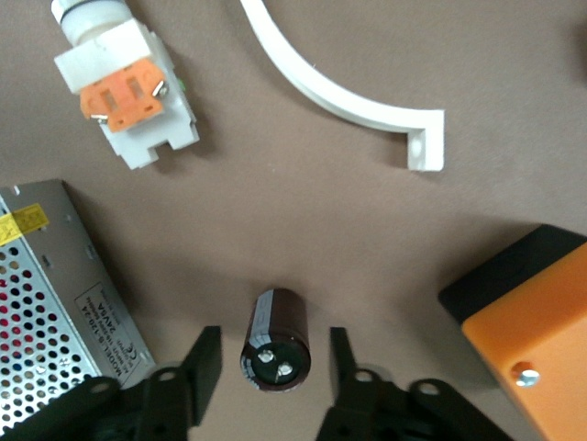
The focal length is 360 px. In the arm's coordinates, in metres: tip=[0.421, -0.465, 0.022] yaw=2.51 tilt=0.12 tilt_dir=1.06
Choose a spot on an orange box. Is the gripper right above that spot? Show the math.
Orange box: pixel (527, 322)
Where the gripper would land: (274, 359)
Error right in the picture ≈ 0.102 m
Error up in the picture ≈ 0.025 m
Picture right, in the arm's axes = (cos(yaw), sin(yaw)) = (cos(2.51), sin(2.51)) = (-0.807, 0.590)
Picture up, in the arm's axes = (-sin(yaw), cos(yaw)) = (-0.590, -0.807)
Move = error right × picture right + error up × picture up = 0.102 × (-0.807, 0.590) + 0.025 × (-0.590, -0.807) = (-0.097, 0.040) m
New position = tip + move = (0.421, -0.465) + (-0.097, 0.040) = (0.324, -0.425) m
Length of the move = √((-0.097)² + 0.040²) = 0.105 m
Lined up (within 0.02 m)? 0.105 ≥ 0.02, so no
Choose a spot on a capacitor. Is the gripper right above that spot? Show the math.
Capacitor: pixel (275, 340)
Where the gripper would land: (274, 359)
Error right in the picture ≈ 0.002 m
Error up in the picture ≈ 0.019 m
Picture right, in the arm's axes = (cos(yaw), sin(yaw)) = (cos(2.51), sin(2.51)) = (-0.807, 0.590)
Picture up, in the arm's axes = (-sin(yaw), cos(yaw)) = (-0.590, -0.807)
Move = error right × picture right + error up × picture up = 0.002 × (-0.807, 0.590) + 0.019 × (-0.590, -0.807) = (-0.013, -0.014) m
New position = tip + move = (0.421, -0.465) + (-0.013, -0.014) = (0.408, -0.479) m
Length of the move = √((-0.013)² + (-0.014)²) = 0.019 m
Lined up (within 0.02 m)? 0.019 < 0.02, so yes
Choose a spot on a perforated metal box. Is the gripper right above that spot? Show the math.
Perforated metal box: pixel (55, 312)
Where the gripper would land: (274, 359)
Error right in the picture ≈ -0.091 m
Error up in the picture ≈ 0.029 m
Picture right, in the arm's axes = (cos(yaw), sin(yaw)) = (cos(2.51), sin(2.51)) = (-0.807, 0.590)
Picture up, in the arm's axes = (-sin(yaw), cos(yaw)) = (-0.590, -0.807)
Move = error right × picture right + error up × picture up = -0.091 × (-0.807, 0.590) + 0.029 × (-0.590, -0.807) = (0.056, -0.077) m
New position = tip + move = (0.421, -0.465) + (0.056, -0.077) = (0.477, -0.542) m
Length of the move = √(0.056² + (-0.077)²) = 0.095 m
Lined up (within 0.02 m)? 0.095 ≥ 0.02, so no
